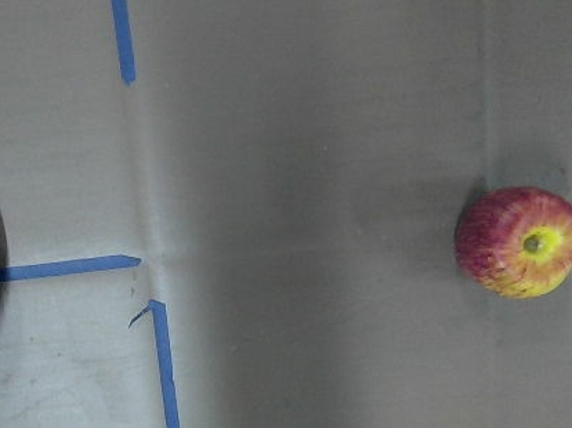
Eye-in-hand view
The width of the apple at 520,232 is 0.071 m.
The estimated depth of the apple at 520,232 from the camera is 0.395 m.
